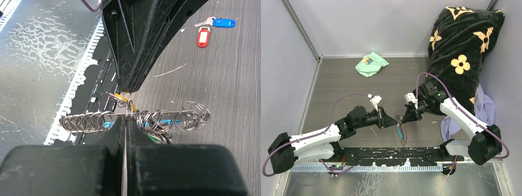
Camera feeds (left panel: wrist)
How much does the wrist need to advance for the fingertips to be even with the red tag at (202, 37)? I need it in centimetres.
26.5 centimetres.

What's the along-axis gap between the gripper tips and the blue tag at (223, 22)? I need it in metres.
0.299 metres.

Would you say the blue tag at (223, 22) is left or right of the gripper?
Right.

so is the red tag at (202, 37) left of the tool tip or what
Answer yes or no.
No.

